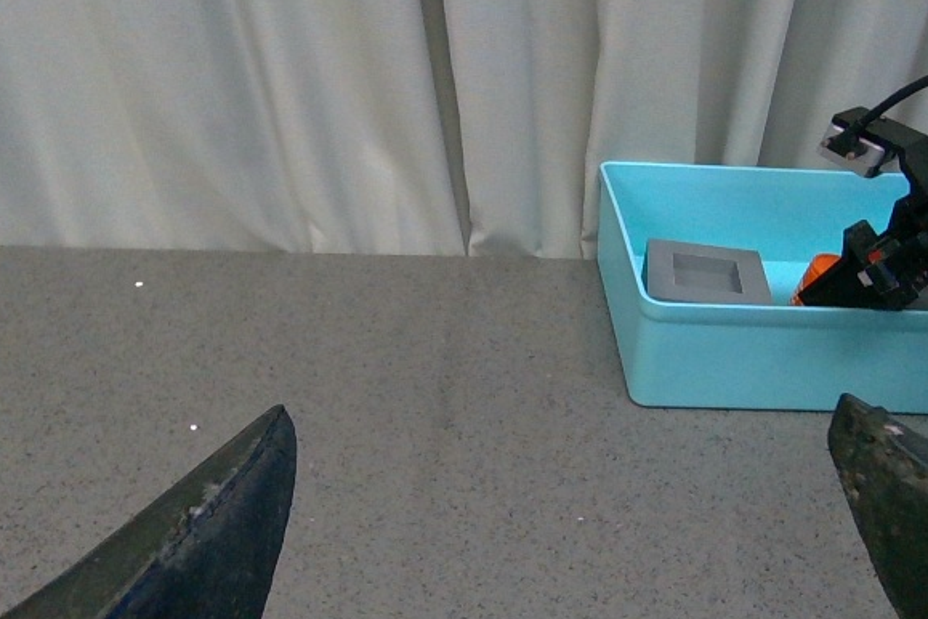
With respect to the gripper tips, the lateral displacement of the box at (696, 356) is 0.132 m right.
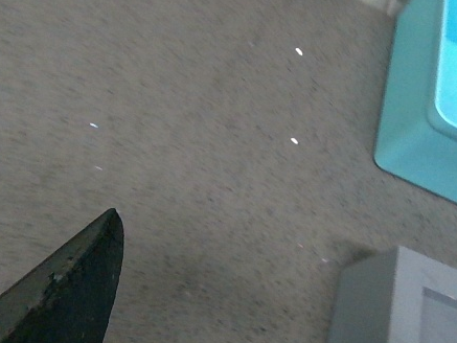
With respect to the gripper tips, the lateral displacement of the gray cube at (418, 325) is 0.087 m right.
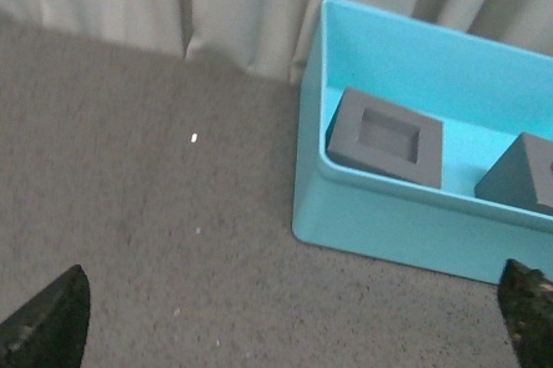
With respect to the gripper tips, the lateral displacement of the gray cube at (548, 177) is 0.245 m right.
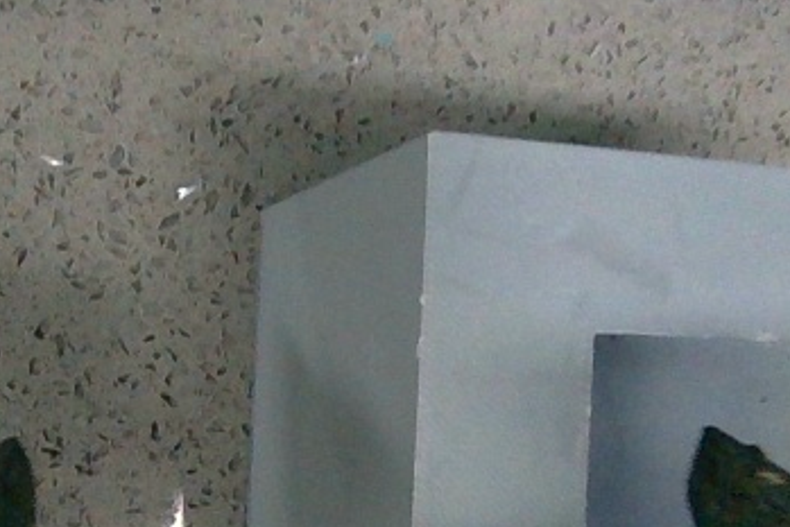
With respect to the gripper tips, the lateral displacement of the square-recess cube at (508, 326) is 0.015 m right.
